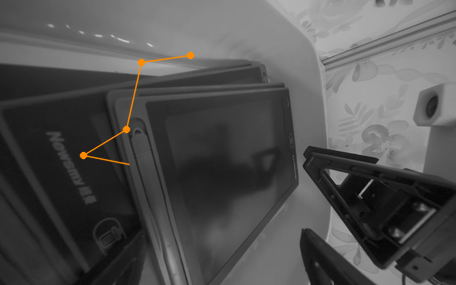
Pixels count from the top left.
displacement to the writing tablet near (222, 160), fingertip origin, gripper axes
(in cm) 0.2 cm to the left, 1.7 cm up and 5.2 cm forward to get there.
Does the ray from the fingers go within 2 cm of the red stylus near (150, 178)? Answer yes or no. No.
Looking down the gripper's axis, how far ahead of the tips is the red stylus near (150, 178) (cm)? 1.5 cm or so.
